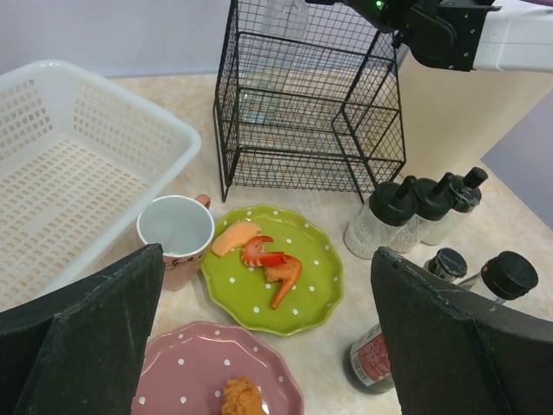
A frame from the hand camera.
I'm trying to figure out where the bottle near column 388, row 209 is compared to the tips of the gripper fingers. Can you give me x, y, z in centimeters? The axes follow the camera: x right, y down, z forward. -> (16.4, -1.7, 34.1)
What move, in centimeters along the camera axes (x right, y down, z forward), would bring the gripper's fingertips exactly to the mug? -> (-10.6, 0.1, 29.6)
